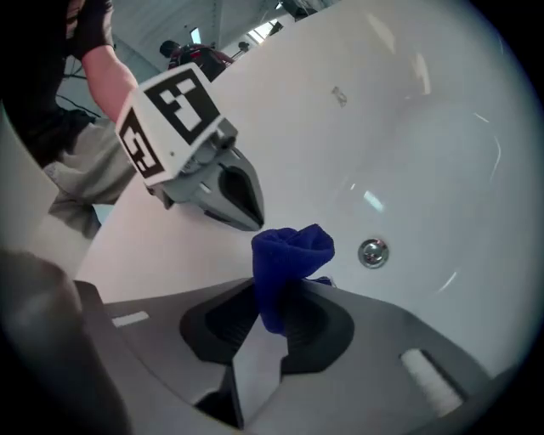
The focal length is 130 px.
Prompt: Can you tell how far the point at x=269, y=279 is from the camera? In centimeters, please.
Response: Its depth is about 8.5 centimeters.

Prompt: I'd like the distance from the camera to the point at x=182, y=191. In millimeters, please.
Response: 109 millimeters, roughly.

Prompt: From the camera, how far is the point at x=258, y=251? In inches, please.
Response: The camera is 3.4 inches from the point at x=258, y=251.

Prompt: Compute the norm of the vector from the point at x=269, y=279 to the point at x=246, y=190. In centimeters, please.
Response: Just about 11.8 centimeters.

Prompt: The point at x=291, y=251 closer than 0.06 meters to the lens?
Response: No.

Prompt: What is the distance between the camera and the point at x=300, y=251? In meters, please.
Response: That's 0.086 meters.

